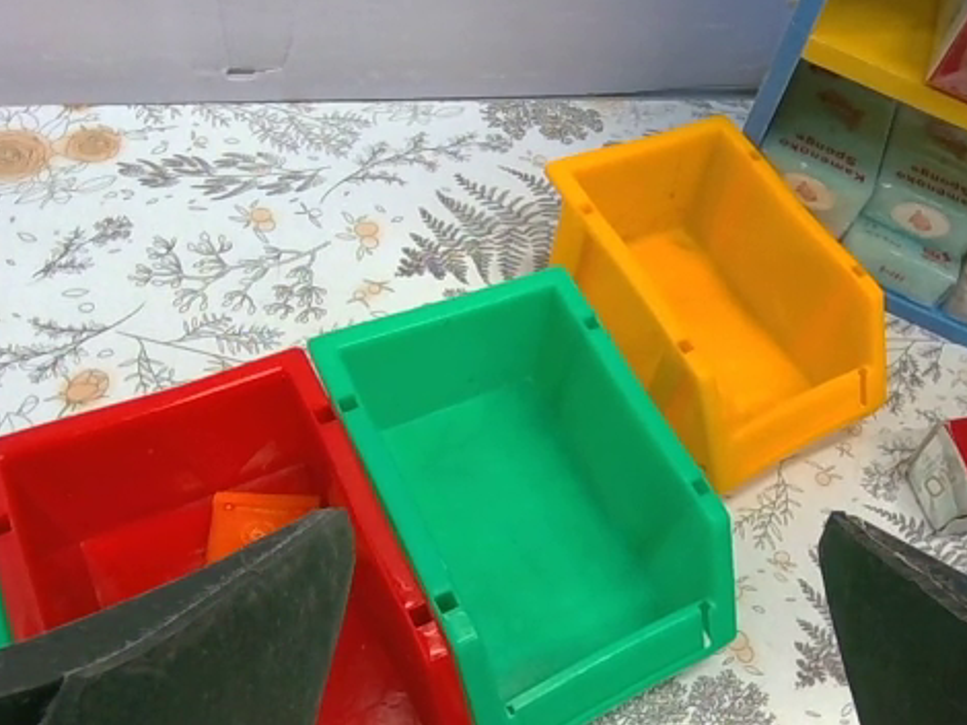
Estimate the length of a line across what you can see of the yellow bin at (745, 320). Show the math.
Physical span ≈ 18.2 cm
Edges: (624, 145), (828, 431)
Apparent span = √((828 - 624)² + (431 - 145)²) = 351 px
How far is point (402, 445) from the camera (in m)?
0.39
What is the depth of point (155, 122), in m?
0.47
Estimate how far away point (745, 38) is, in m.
0.57
